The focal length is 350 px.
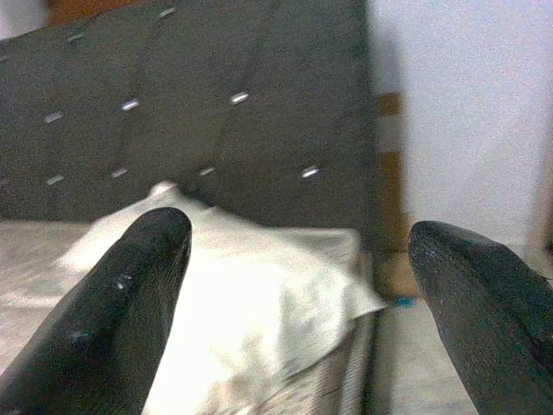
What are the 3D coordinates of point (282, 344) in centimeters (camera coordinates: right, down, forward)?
(0.4, 19.2, 48.8)

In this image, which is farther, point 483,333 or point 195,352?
point 195,352

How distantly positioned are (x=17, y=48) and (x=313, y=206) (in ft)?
2.777

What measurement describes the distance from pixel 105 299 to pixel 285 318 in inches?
18.23

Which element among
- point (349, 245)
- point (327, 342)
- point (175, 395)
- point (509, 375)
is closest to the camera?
point (509, 375)

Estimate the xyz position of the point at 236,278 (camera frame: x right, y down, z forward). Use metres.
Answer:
(-0.066, 0.108, 0.528)

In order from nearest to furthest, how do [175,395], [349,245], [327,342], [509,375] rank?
1. [509,375]
2. [175,395]
3. [327,342]
4. [349,245]

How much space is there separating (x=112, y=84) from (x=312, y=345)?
0.754 meters

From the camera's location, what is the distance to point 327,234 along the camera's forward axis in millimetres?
852

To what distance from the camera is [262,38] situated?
693 mm

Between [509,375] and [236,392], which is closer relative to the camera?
[509,375]

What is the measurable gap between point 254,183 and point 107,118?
417mm

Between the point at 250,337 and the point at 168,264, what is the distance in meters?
0.427

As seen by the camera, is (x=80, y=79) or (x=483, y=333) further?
(x=80, y=79)

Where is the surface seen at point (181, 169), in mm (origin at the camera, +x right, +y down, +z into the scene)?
(-254, -97, 899)

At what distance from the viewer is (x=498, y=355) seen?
0.215ft

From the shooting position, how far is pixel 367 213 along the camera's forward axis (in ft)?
2.672

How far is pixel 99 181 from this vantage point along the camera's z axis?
39.58 inches

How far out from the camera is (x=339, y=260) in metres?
0.767

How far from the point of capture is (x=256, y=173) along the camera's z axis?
841 mm

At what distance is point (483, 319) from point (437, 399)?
0.953 metres

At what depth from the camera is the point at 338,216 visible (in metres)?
0.836

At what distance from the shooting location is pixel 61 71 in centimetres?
87.4
